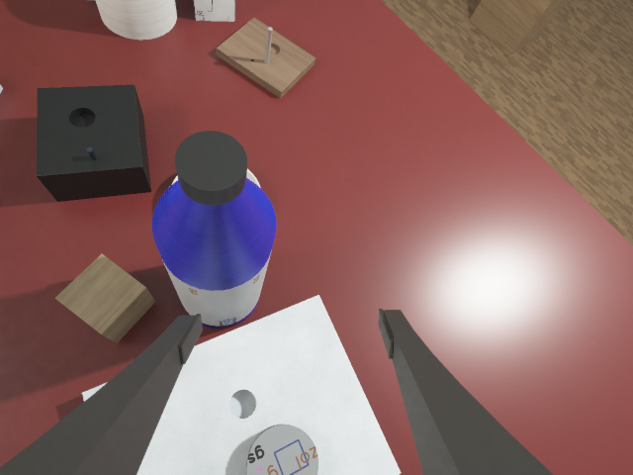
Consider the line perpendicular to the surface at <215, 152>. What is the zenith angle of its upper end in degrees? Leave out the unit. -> 0
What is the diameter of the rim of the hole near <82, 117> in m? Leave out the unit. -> 0.021
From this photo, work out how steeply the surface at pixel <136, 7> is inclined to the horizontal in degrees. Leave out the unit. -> 90
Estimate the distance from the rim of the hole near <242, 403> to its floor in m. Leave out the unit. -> 0.011
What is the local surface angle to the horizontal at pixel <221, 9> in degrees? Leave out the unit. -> 90
